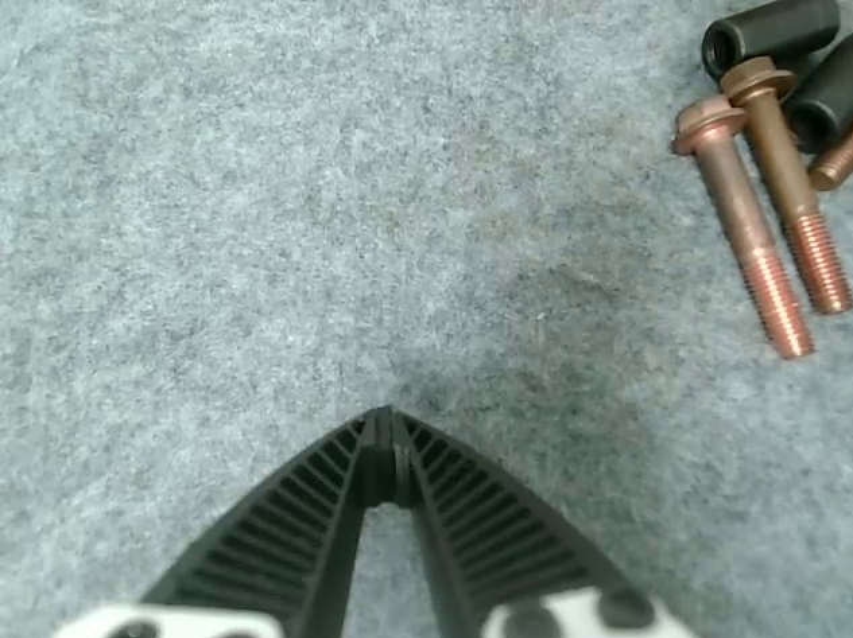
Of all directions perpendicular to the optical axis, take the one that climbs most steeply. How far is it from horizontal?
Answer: About 18 deg.
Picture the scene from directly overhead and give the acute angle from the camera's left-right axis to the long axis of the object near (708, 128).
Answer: About 80 deg.
